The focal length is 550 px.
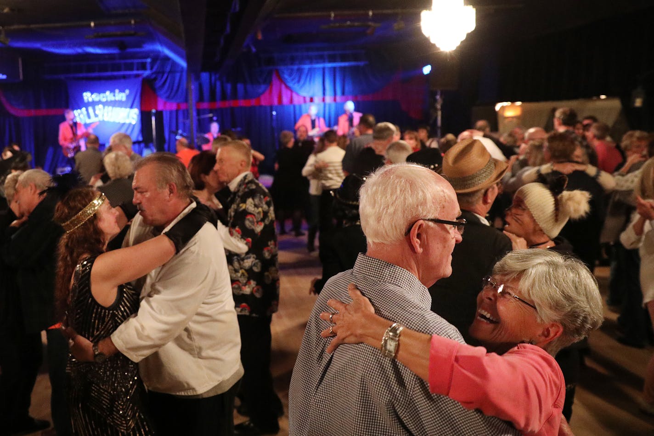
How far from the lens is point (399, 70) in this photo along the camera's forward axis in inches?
546

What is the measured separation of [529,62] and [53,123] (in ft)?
42.8

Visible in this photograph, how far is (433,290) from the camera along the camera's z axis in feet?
6.01

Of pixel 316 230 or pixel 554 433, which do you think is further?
pixel 316 230

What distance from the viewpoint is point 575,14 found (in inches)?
298

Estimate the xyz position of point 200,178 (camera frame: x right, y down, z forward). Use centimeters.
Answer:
(-78, -24, 342)

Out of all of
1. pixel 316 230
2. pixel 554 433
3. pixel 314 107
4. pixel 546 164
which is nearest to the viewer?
pixel 554 433

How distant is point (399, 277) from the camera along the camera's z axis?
109cm

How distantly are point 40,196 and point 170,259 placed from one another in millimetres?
1282

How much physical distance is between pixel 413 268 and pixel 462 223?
141 millimetres

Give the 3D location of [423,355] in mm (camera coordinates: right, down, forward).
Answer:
(168, 240, 962)

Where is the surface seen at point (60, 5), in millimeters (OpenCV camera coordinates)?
(-4237, -3372, 8789)

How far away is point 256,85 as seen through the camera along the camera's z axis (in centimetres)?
1479

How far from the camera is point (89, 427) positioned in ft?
5.94

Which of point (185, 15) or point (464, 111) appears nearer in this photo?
point (185, 15)

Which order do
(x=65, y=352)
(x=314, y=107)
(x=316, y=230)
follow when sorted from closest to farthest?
(x=65, y=352) < (x=316, y=230) < (x=314, y=107)

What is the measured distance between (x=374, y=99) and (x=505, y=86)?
18.4 feet

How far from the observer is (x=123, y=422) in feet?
5.85

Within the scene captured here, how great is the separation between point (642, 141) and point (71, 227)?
198 inches

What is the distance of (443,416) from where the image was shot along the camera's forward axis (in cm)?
97

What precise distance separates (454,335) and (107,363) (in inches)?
48.1

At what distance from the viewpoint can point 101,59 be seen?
14.9m

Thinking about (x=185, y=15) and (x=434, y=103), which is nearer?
(x=185, y=15)
